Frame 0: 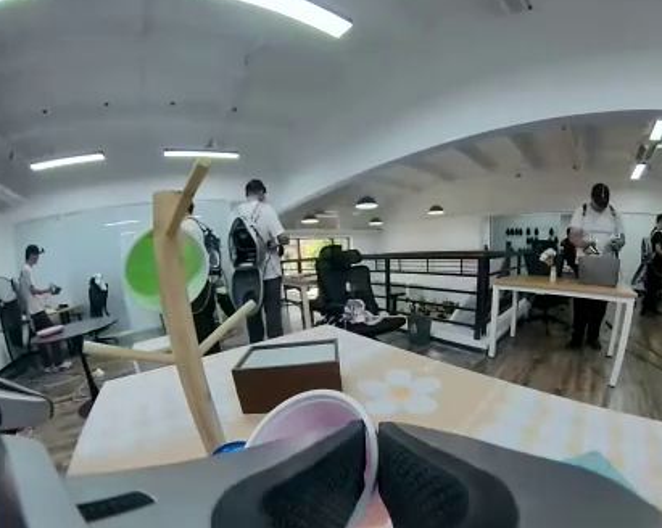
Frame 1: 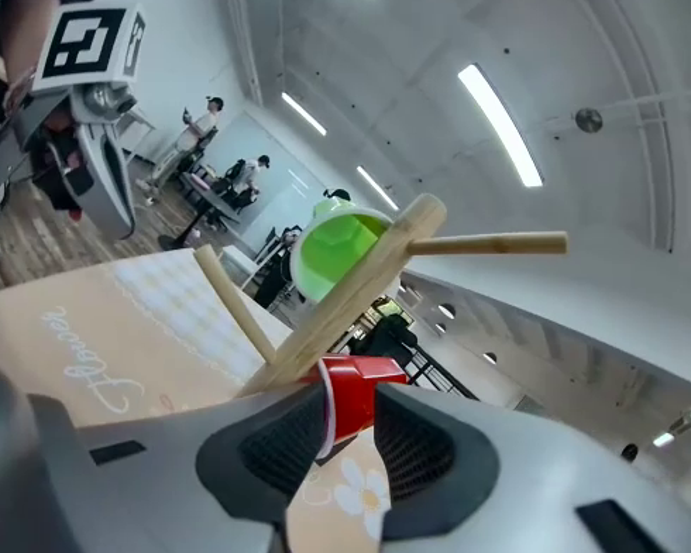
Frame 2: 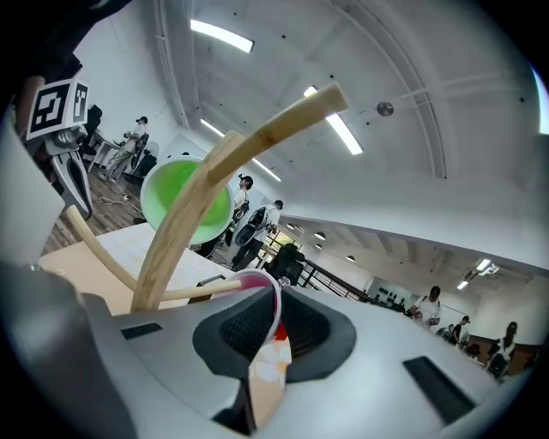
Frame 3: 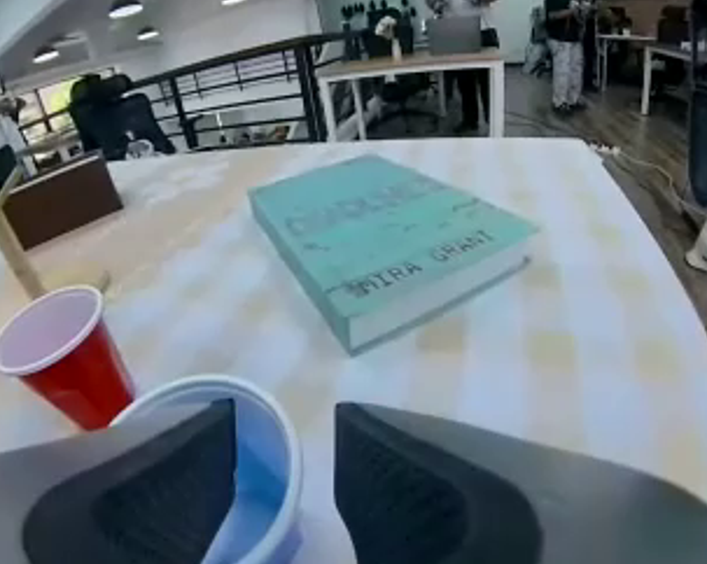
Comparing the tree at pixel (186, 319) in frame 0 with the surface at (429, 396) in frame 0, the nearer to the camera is the tree at pixel (186, 319) in frame 0.
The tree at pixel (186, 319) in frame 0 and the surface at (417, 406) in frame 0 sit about 0.4 meters from each other.
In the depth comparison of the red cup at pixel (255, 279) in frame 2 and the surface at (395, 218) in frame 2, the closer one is the red cup at pixel (255, 279) in frame 2.
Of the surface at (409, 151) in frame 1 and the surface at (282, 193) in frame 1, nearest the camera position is the surface at (409, 151) in frame 1.
